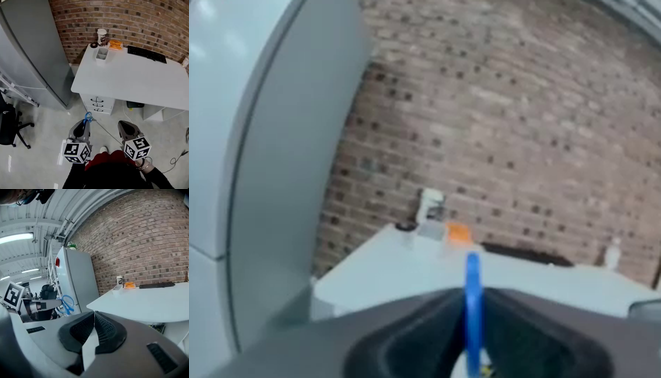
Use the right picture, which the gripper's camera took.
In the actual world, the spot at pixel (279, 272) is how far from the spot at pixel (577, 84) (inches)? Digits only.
62.1
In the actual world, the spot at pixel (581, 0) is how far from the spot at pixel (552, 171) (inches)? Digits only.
48.1
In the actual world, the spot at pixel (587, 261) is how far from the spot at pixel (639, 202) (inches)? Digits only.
20.4
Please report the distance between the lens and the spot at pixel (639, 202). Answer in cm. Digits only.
87.4
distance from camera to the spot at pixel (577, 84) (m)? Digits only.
0.872
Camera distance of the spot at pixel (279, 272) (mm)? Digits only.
657
